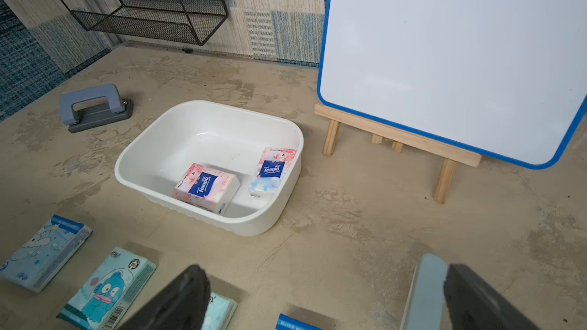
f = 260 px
Prompt: If the gripper moves 110 millimeters in the direction it points, is it still short of the white storage box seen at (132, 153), or not?
Response: Yes.

Prompt: The white storage box on the left side of the tool?
Response: Yes.

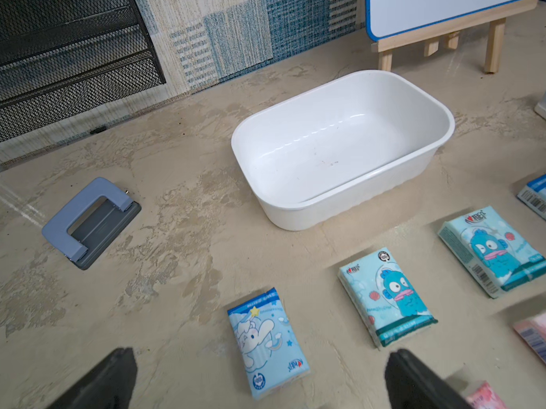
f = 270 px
Prompt: If the gripper moves 89 millimeters in the direction it points, is it still short of the white storage box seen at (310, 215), or not?
Response: Yes.

Prompt: The white storage box on the left side of the tool?
Response: No.

